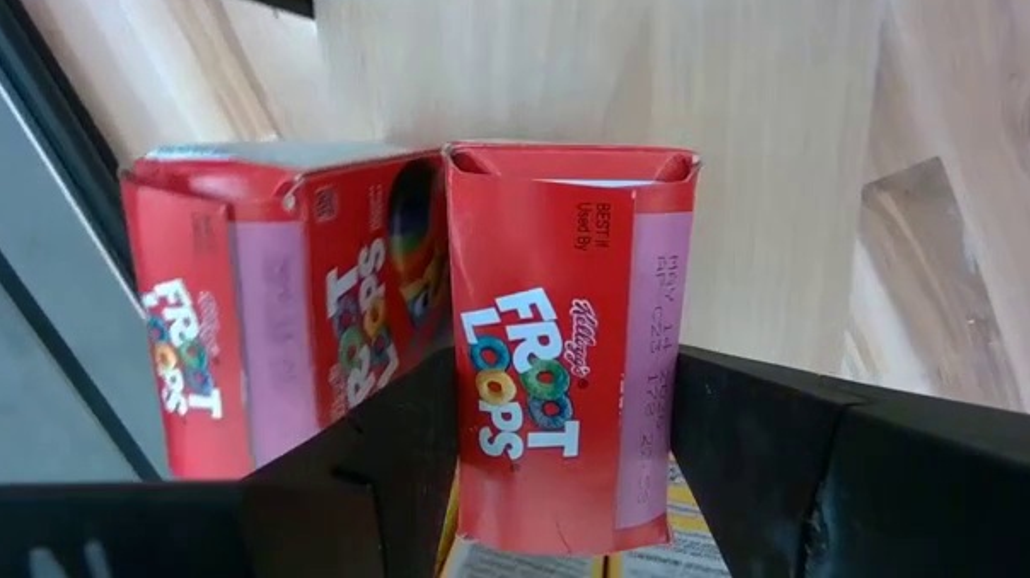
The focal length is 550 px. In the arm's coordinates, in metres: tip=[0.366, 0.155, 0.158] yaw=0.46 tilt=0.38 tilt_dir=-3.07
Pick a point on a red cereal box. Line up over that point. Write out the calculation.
Red cereal box: pixel (567, 213)
Going straight down, the gripper lands at: (557, 372)
Gap right in the image: about 0.007 m
Gap up in the image: about 0.034 m
Image right, in the arm's axes = (cos(yaw), sin(yaw)) = (cos(0.46), sin(0.46)) = (0.896, 0.444)
Image up, in the arm's axes = (-sin(yaw), cos(yaw)) = (-0.444, 0.896)
Move = gap right * image right + gap up * image up = 0.007 * (0.896, 0.444) + 0.034 * (-0.444, 0.896) = (-0.009, 0.034) m
New position = tip + move = (0.366, 0.155) + (-0.009, 0.034) = (0.357, 0.189) m
Length of the move = sqrt((-0.009)^2 + 0.034^2) = 0.035 m
Already lined up (within 0.02 m)? 0.035 >= 0.02, so no
